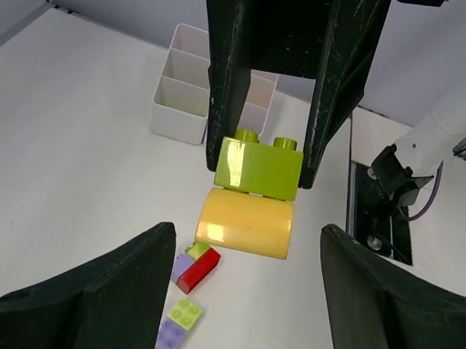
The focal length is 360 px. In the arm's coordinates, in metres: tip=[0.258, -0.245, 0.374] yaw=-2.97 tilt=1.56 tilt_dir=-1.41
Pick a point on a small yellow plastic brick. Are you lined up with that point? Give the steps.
Small yellow plastic brick: pixel (186, 312)
Going straight down, the gripper lands at: (245, 230)
Offset right in the image ≈ 0.004 m
Offset up in the image ≈ 0.075 m (as if seen from straight overhead; perspective puts the point's pixel below the landing spot)
Image right, in the arm's axes = (cos(yaw), sin(yaw)) = (cos(-2.97), sin(-2.97)) = (-0.985, -0.171)
Image up, in the arm's axes = (-sin(yaw), cos(yaw)) = (0.171, -0.985)
Move = offset right * image right + offset up * image up = 0.004 * (-0.985, -0.171) + 0.075 * (0.171, -0.985) = (0.009, -0.075) m
Goal = tip + move = (0.258, -0.245) + (0.009, -0.075) = (0.267, -0.320) m
Length of the move = sqrt(0.009^2 + (-0.075)^2) = 0.076 m
Lined up (within 0.02 m)? 0.076 >= 0.02, so no
